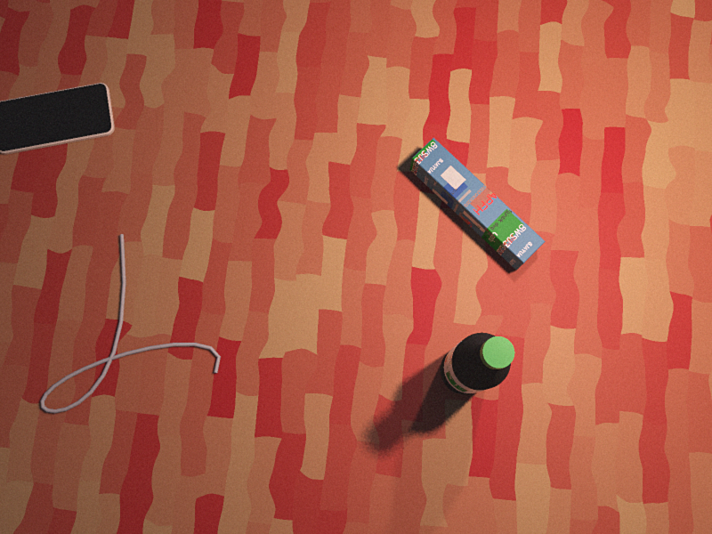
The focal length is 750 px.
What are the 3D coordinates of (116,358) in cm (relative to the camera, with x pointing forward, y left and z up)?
(93.5, 29.7, -11.3)

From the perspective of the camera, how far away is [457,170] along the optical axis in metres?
0.94

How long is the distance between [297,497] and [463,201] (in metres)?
0.41

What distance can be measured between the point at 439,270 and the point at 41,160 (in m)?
0.54

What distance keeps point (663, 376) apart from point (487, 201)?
0.31 m

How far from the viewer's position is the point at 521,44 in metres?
1.03

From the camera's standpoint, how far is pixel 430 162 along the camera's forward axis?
94.5 centimetres

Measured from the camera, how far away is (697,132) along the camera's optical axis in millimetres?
1000

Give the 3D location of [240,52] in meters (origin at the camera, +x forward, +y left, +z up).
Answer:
(1.025, 0.156, 0.291)

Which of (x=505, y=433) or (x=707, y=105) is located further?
(x=707, y=105)

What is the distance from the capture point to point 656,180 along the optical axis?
3.237 ft

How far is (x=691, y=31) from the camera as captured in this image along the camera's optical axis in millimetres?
1031

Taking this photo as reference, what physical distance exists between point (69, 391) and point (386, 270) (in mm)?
421

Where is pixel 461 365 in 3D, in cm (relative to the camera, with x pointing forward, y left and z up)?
(78.6, -11.0, -10.2)

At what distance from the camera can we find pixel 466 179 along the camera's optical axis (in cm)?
94.1

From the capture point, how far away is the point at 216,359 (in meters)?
0.94

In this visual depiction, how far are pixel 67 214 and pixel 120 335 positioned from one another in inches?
6.98

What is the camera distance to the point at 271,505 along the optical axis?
0.90m

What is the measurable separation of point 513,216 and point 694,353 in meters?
0.28

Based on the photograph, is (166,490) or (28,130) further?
(28,130)
